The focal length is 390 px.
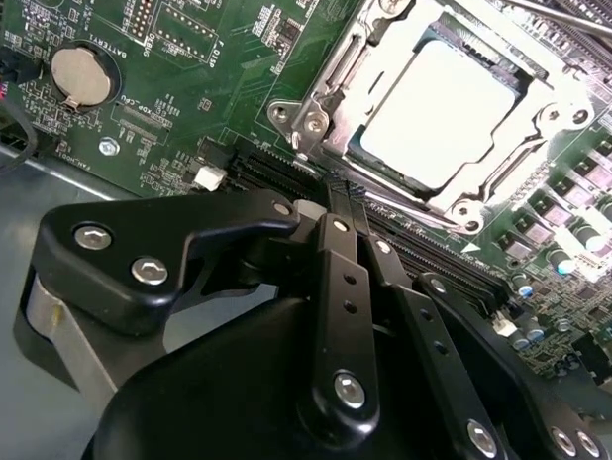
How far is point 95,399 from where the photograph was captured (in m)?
0.07

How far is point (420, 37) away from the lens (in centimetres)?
12.2

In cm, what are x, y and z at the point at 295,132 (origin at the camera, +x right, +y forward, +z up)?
(-0.4, 14.3, 3.6)

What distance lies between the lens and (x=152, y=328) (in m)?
0.07

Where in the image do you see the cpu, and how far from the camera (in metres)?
(447, 103), 0.132 metres

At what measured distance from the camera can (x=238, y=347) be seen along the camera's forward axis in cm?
7.0

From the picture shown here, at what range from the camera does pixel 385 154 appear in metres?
0.14

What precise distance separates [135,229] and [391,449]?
0.06 meters

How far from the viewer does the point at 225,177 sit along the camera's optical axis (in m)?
0.15

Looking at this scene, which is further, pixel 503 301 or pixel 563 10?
pixel 503 301

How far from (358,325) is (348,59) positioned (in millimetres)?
89

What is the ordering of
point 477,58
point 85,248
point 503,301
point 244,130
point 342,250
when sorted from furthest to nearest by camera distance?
point 503,301 → point 244,130 → point 477,58 → point 342,250 → point 85,248

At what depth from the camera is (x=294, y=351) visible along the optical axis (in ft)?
0.24

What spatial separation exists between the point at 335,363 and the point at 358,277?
0.03 metres

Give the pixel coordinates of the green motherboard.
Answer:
(191, 78)

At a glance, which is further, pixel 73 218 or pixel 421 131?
pixel 421 131

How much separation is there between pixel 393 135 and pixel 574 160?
74 millimetres

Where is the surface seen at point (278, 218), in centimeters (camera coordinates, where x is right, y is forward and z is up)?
(-0.7, 10.8, 0.3)

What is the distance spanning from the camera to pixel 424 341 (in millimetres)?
82
